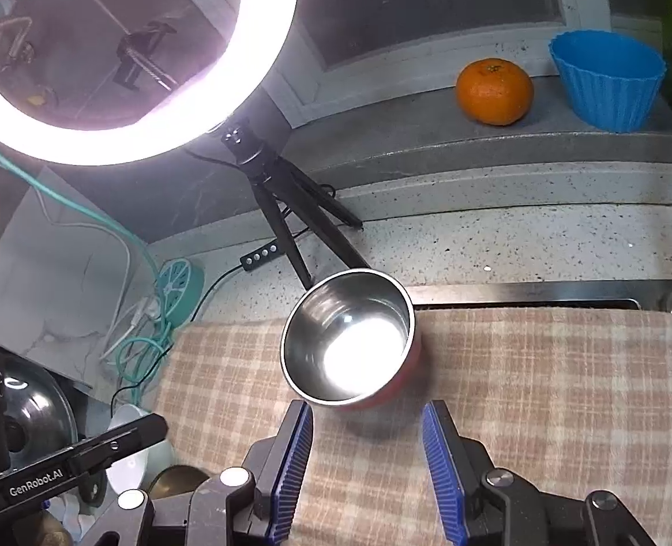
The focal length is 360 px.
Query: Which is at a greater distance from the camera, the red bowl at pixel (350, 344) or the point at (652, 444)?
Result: the red bowl at pixel (350, 344)
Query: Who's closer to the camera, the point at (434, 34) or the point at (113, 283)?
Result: the point at (434, 34)
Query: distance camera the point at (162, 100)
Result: approx. 21.0cm
